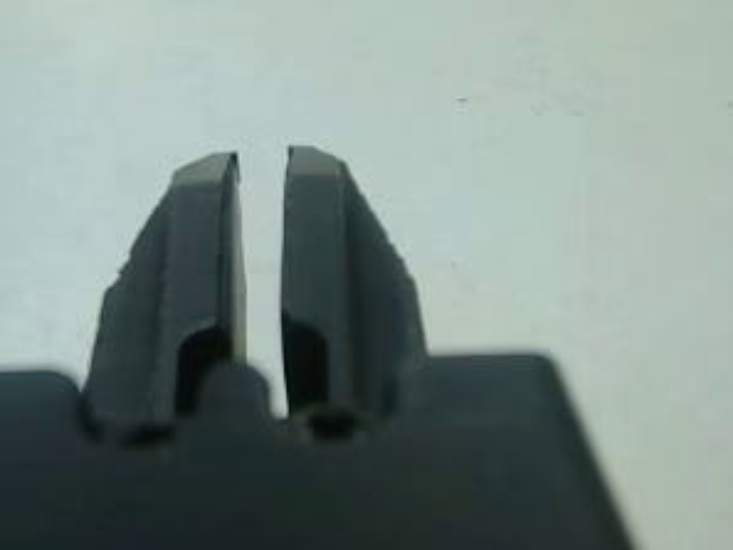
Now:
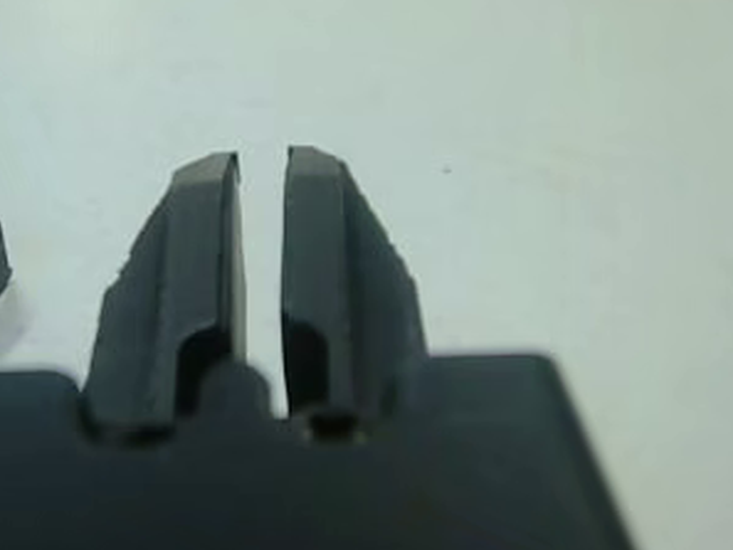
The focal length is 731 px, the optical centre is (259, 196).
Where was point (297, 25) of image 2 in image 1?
out of view
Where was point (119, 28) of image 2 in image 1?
out of view
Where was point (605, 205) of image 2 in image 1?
[637, 140]
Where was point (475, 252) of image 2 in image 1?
[489, 195]
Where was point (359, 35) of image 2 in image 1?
out of view
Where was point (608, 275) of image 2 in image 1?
[641, 215]
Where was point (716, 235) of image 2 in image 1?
out of view
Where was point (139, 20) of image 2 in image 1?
out of view
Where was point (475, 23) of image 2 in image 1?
out of view
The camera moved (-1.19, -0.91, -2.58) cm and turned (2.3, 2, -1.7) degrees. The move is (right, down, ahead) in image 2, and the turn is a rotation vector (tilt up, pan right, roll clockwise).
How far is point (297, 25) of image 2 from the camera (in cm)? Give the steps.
Same point in image 1: out of view, so can't triangulate
Estimated depth: about 40.2 cm
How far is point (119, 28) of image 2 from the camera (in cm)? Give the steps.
Same point in image 1: out of view, so can't triangulate
Estimated depth: about 38.9 cm
